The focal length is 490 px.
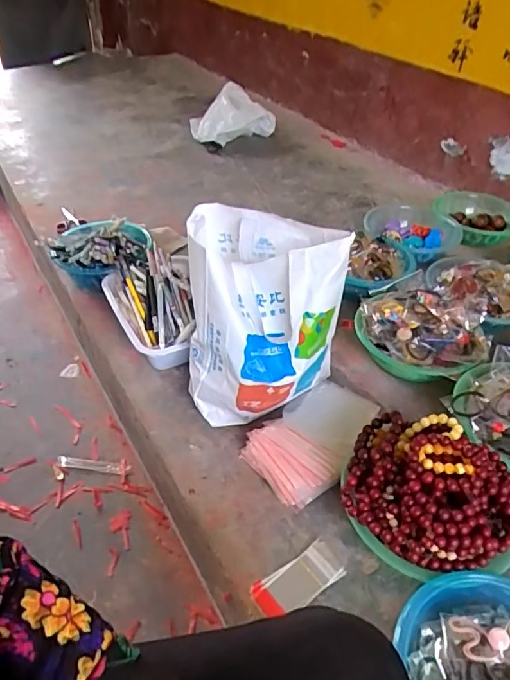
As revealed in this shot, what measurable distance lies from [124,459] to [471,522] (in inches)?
26.68

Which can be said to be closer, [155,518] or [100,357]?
[155,518]

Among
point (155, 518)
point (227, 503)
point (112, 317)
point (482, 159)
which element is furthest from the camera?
point (482, 159)

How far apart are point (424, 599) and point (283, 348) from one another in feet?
1.23

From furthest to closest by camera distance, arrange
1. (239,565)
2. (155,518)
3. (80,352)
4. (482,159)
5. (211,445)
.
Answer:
(482,159) > (80,352) > (155,518) > (211,445) > (239,565)

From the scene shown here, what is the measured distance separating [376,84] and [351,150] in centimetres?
24.0

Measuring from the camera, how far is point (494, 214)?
137.3 cm

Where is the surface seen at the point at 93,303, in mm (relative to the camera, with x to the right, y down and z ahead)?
(-360, -82, 1096)

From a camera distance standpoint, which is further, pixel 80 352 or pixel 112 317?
pixel 80 352

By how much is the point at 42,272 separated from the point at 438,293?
3.802ft

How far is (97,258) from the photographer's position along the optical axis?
1091mm

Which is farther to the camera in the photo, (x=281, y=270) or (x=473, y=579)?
(x=281, y=270)

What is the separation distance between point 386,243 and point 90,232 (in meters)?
0.72

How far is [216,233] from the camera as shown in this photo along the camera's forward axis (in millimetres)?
799

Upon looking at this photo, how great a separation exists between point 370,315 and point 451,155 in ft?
2.83

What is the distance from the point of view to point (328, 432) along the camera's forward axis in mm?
786

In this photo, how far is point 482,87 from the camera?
1345 millimetres

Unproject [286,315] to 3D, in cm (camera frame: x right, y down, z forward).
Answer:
(4.8, -3.7, 73.9)

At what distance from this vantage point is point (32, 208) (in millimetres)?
1593

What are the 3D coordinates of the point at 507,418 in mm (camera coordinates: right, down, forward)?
(393, 121, 765)

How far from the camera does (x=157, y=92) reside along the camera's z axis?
100.68 inches

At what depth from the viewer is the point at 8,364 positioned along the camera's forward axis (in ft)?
4.07

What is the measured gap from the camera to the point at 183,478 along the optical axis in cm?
76.9
